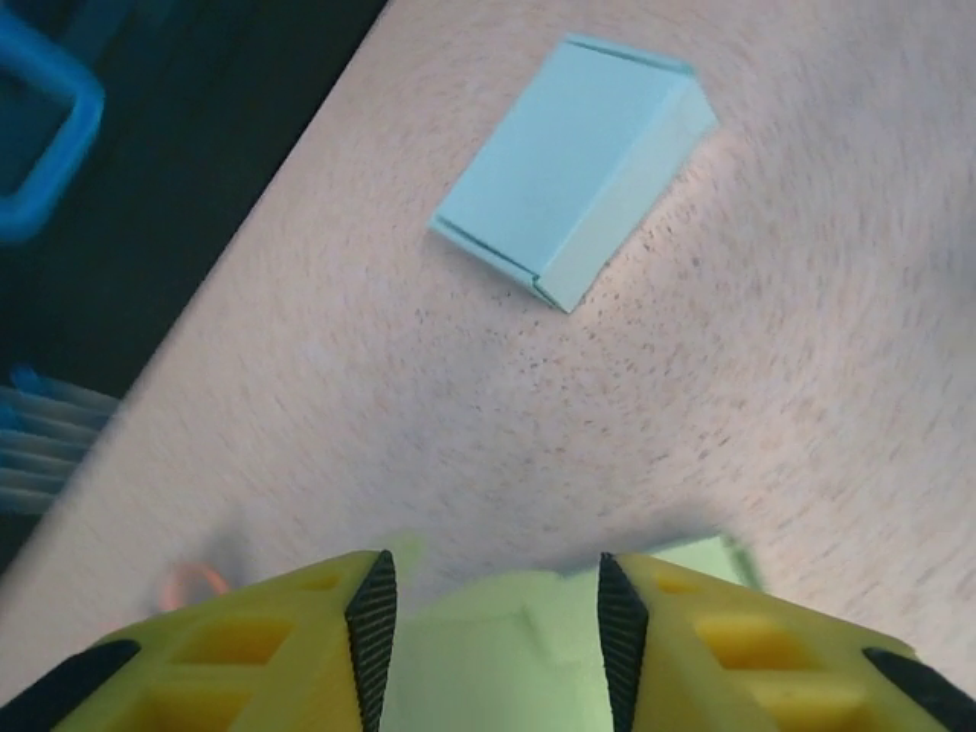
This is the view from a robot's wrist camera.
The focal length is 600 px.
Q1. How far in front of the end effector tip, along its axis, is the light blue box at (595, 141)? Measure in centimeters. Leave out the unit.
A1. 30.1

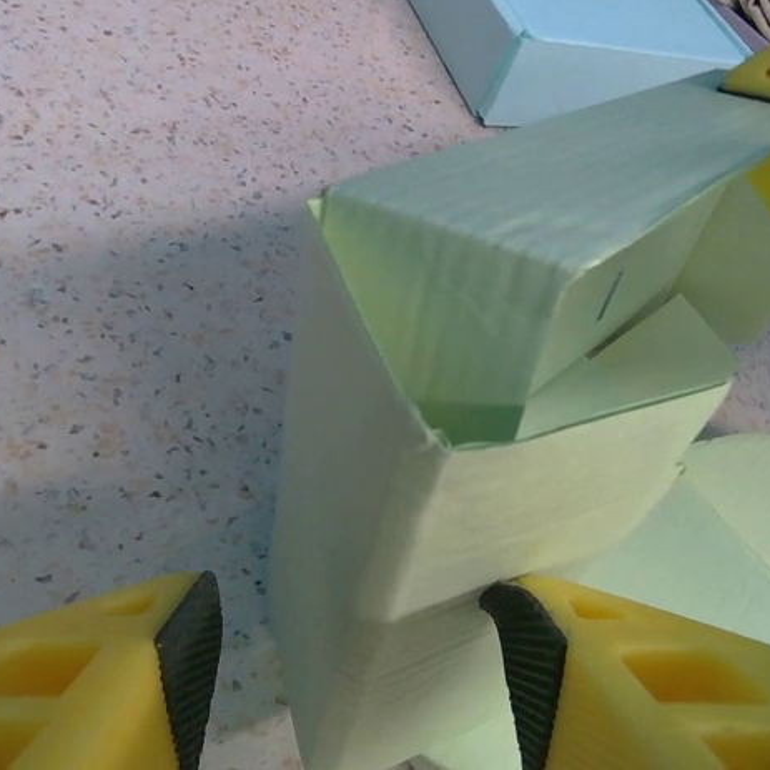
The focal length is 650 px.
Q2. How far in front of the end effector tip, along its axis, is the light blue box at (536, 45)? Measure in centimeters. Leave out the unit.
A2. 22.7

